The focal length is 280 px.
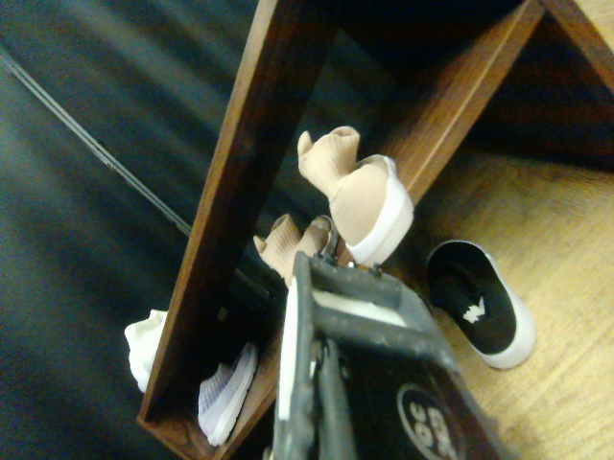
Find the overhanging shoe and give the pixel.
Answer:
(365, 201)

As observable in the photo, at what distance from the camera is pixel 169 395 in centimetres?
31.8
